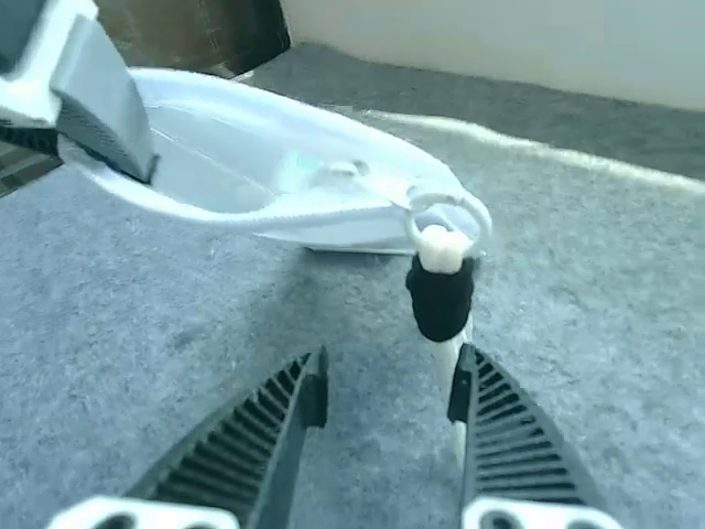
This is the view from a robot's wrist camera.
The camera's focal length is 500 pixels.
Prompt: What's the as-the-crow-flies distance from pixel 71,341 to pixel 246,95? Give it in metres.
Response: Roughly 0.257 metres

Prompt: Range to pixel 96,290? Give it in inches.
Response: Roughly 14.4 inches

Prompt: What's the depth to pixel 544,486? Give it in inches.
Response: Roughly 3.2 inches

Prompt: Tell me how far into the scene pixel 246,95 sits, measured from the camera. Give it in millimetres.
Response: Roughly 156 millimetres

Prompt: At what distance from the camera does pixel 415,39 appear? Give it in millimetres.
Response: Roughly 548 millimetres

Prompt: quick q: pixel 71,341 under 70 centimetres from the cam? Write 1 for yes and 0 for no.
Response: 1

